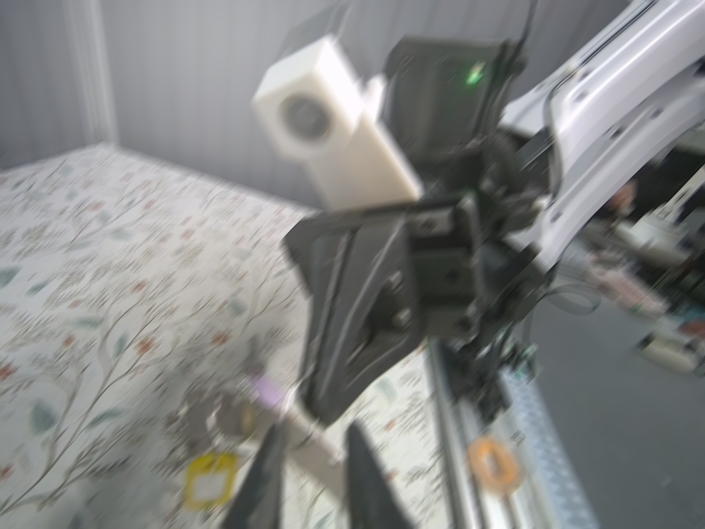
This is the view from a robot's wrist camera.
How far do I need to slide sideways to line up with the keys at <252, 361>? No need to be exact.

6 centimetres left.

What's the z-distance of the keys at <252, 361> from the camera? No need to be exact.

32 centimetres.

